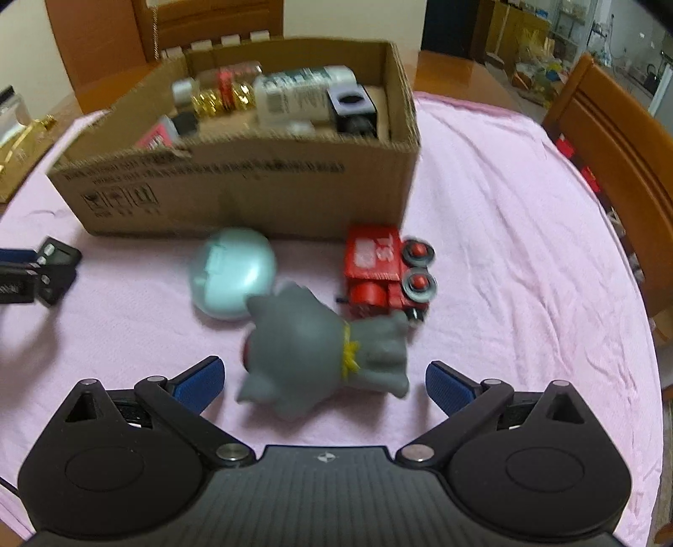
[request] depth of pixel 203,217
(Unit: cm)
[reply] 18.7 cm
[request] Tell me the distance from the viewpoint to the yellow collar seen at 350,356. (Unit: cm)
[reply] 13.0 cm
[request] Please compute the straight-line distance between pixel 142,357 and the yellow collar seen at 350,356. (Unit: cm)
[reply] 12.8 cm
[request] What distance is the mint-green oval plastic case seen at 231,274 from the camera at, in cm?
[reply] 16.7 cm
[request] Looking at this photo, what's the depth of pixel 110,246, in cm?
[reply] 20.7 cm
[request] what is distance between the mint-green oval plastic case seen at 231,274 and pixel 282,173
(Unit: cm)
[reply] 6.1 cm
